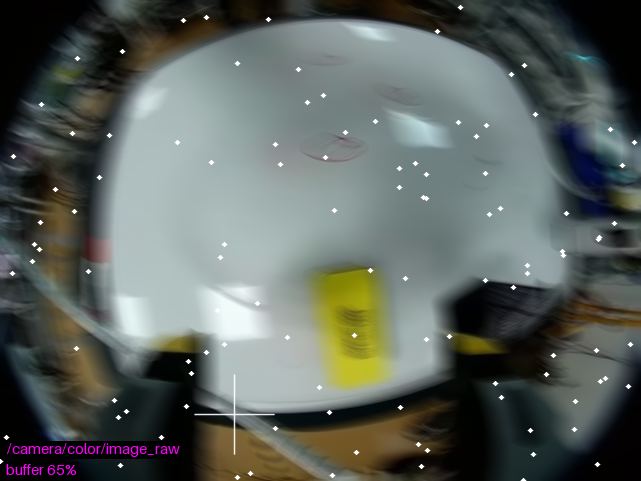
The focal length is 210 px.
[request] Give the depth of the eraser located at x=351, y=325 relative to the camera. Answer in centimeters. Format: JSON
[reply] {"result_cm": 16.4}
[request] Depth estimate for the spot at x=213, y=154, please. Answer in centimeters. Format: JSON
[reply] {"result_cm": 19.3}
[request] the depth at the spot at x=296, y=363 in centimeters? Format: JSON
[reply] {"result_cm": 18.6}
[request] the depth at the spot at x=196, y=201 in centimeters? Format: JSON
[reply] {"result_cm": 18.9}
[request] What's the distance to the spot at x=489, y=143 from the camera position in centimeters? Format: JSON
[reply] {"result_cm": 20.9}
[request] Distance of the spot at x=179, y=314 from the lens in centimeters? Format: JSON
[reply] {"result_cm": 18.2}
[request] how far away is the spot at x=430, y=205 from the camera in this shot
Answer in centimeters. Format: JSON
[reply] {"result_cm": 19.9}
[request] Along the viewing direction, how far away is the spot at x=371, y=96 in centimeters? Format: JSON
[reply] {"result_cm": 20.4}
